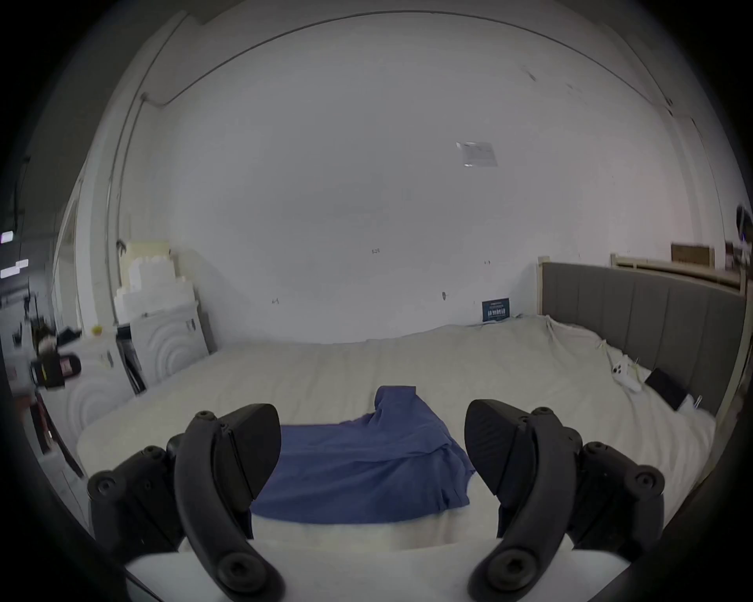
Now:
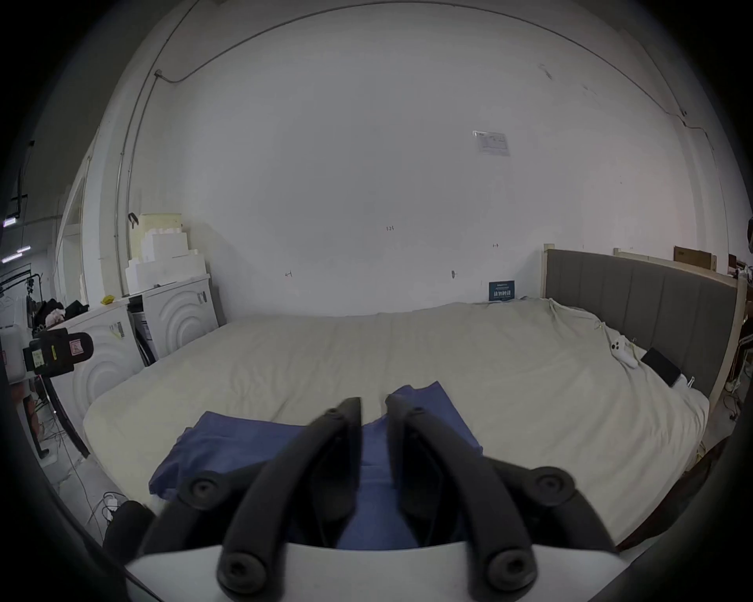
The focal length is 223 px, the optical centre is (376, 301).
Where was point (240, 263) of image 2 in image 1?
[227, 290]
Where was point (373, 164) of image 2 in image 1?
[356, 184]
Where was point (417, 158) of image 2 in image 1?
[401, 176]
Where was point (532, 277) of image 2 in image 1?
[527, 293]
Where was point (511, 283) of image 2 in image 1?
[505, 301]
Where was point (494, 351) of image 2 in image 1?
[486, 383]
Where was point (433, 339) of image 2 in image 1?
[421, 370]
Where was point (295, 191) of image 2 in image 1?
[278, 216]
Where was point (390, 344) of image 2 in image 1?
[375, 377]
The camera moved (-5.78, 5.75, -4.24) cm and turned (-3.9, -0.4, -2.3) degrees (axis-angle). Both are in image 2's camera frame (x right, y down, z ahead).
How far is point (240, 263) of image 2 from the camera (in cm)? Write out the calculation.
Same point in image 1: (227, 290)
Lens distortion: too large to triangulate
Estimated depth ≈ 133.0 cm
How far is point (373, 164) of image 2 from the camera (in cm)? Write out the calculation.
Same point in image 1: (356, 184)
Lens distortion: too large to triangulate
Estimated depth ≈ 111.7 cm
